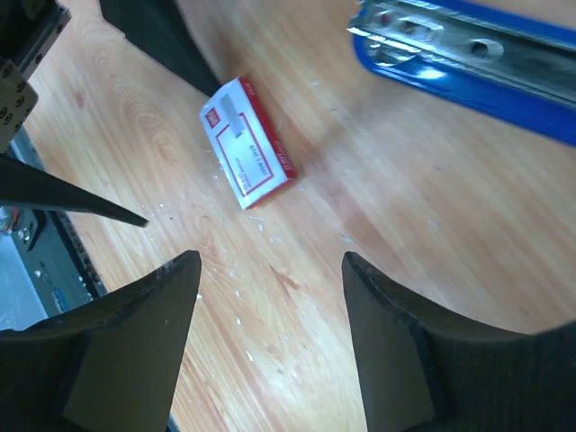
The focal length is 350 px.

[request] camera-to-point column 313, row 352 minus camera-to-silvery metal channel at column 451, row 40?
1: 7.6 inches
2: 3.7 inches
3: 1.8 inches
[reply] 2
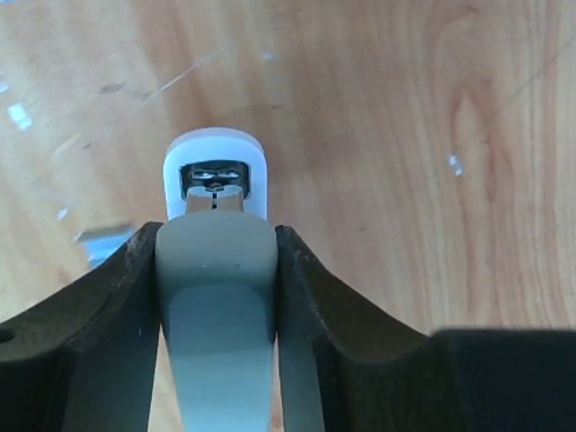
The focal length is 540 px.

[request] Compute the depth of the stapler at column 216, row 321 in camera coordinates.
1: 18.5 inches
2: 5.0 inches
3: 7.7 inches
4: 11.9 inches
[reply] 2
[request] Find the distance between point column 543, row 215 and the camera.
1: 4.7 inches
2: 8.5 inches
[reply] 2
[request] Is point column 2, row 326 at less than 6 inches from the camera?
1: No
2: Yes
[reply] 2
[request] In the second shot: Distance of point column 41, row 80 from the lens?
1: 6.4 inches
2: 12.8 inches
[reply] 1
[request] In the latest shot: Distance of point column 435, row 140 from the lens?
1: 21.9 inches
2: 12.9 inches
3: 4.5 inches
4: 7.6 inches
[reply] 4
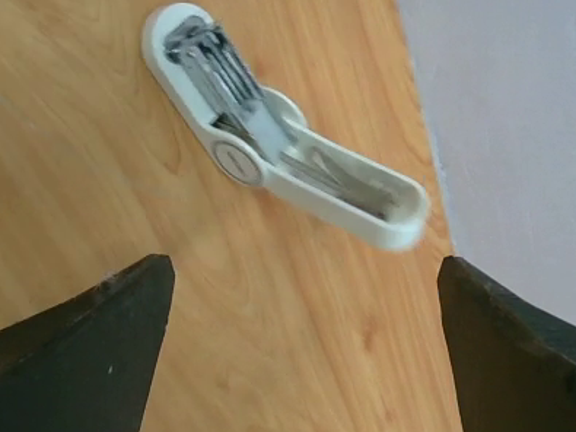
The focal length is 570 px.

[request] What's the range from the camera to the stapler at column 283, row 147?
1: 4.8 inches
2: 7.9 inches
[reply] 2
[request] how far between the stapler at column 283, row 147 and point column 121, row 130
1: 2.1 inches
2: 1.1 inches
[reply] 1
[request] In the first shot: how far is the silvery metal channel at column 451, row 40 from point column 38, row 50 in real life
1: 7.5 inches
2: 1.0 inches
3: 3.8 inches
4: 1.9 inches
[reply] 1
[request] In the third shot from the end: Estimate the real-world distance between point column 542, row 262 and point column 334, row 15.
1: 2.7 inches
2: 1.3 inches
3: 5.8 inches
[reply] 3
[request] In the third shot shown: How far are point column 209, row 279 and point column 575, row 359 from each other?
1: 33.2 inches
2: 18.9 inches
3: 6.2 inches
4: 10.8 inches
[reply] 3
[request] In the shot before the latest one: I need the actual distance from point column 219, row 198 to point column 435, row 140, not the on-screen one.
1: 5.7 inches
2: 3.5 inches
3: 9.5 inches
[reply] 2
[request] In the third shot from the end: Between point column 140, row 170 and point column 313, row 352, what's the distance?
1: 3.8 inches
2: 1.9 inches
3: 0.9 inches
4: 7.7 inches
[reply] 4
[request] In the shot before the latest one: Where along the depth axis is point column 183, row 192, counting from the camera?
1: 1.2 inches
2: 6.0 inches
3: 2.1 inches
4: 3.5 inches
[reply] 2
